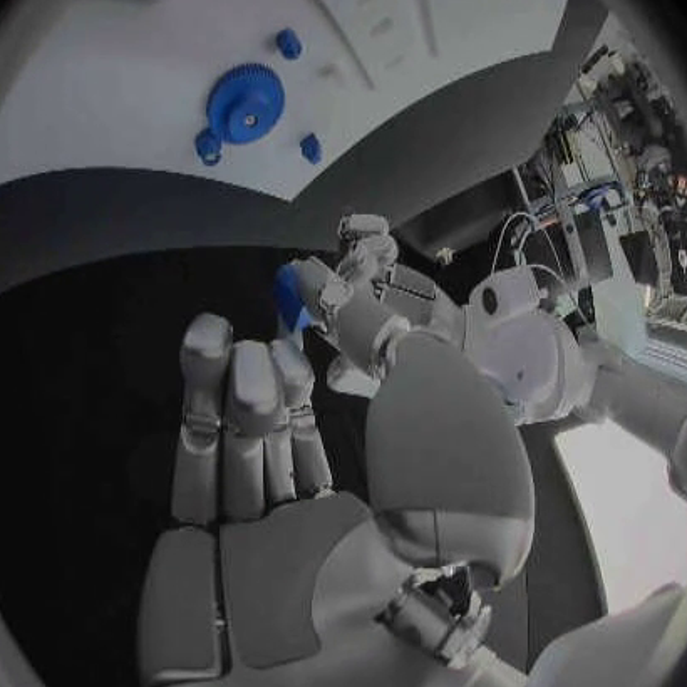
the spot at pixel column 307, row 128 ↔ the spot at pixel column 444, row 216 distance (cm): 133
Euclidean distance the spot at pixel column 364, row 134 to the spot at pixel column 423, row 185 (cm): 28
camera depth of the spot at pixel column 307, row 128 (cm): 19
the spot at pixel column 444, row 216 camera distance (cm): 126
